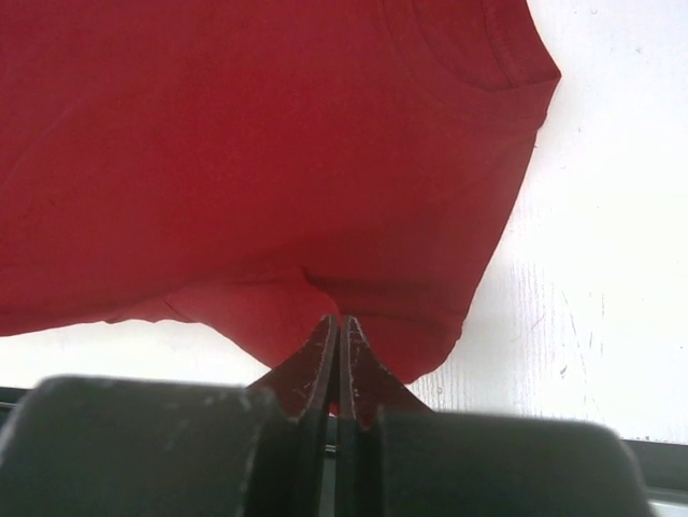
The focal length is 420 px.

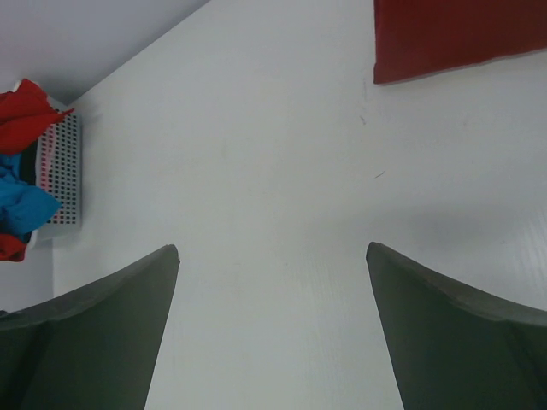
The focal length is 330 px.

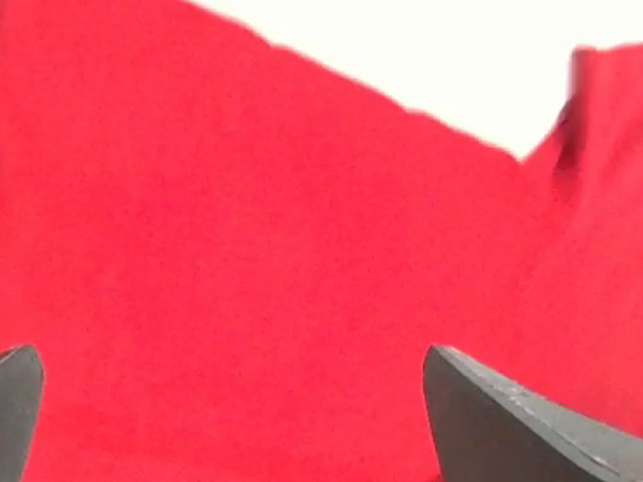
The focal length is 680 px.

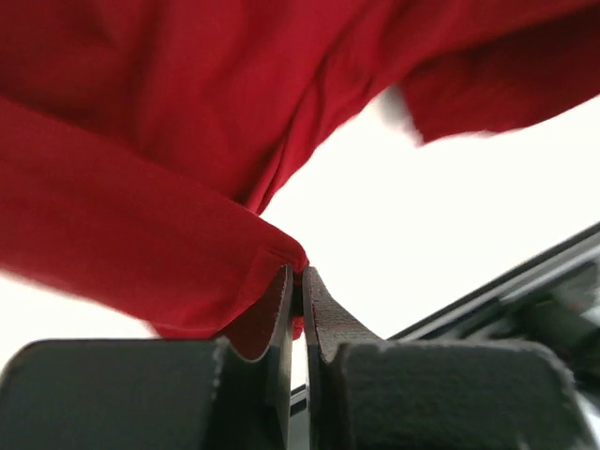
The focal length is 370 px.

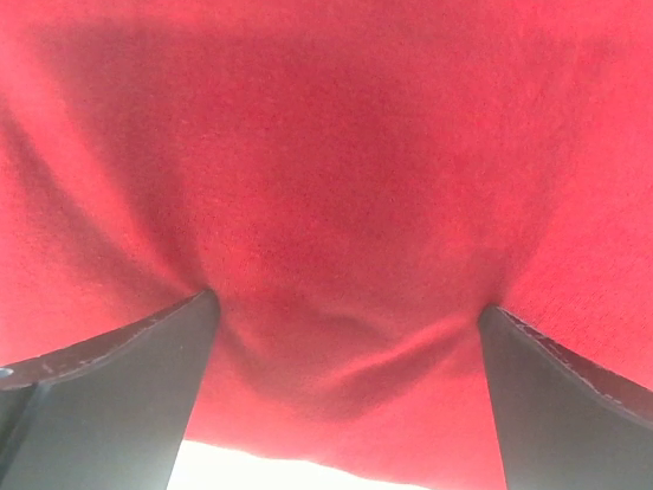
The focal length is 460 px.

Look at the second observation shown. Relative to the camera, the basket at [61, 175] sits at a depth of 702 mm.
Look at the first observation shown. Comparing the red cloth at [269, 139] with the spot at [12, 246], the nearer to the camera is the red cloth at [269, 139].
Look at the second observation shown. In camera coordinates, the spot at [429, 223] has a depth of 363 mm.
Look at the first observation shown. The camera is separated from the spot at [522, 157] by 258 mm.
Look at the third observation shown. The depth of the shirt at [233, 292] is 366 mm.
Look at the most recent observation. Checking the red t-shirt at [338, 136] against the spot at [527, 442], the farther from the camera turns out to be the red t-shirt at [338, 136].
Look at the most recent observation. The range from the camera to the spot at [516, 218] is 138 mm.
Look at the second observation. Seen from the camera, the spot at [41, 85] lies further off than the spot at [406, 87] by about 335 mm.
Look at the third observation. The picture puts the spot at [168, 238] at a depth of 346 mm.
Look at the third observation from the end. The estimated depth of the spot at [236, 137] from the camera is 363 mm.
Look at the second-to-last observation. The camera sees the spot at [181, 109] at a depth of 202 mm.
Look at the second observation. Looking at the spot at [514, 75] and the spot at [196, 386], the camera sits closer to the spot at [514, 75].
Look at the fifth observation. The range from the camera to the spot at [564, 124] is 127 mm.
